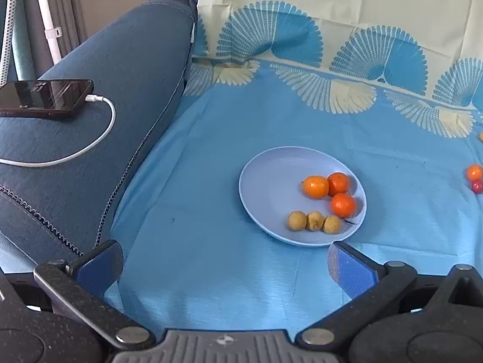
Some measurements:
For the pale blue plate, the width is 20 cm.
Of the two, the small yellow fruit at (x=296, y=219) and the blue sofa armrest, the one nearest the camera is the blue sofa armrest.
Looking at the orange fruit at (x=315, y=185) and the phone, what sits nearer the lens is the phone.
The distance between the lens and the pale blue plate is 49 cm.
